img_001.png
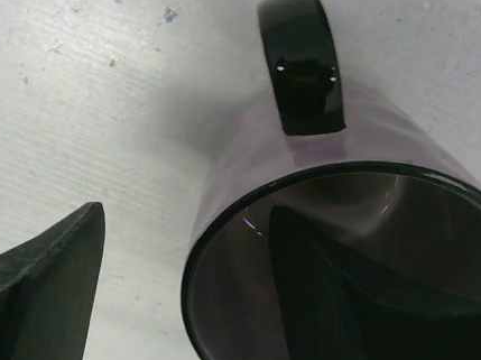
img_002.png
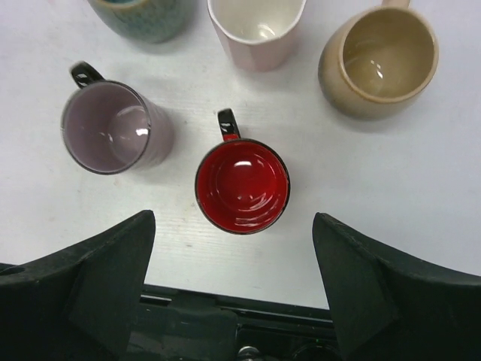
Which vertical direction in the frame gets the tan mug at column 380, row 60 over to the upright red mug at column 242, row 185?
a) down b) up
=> a
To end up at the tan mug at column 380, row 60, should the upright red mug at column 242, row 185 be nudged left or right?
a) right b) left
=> a
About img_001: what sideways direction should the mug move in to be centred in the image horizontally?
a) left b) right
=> a
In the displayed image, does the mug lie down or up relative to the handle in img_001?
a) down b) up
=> a
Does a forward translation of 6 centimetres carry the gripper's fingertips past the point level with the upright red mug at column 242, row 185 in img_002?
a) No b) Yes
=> a
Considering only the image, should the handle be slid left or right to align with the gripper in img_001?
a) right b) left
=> b
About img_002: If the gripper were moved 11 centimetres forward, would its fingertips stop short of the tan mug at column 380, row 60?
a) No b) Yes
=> b
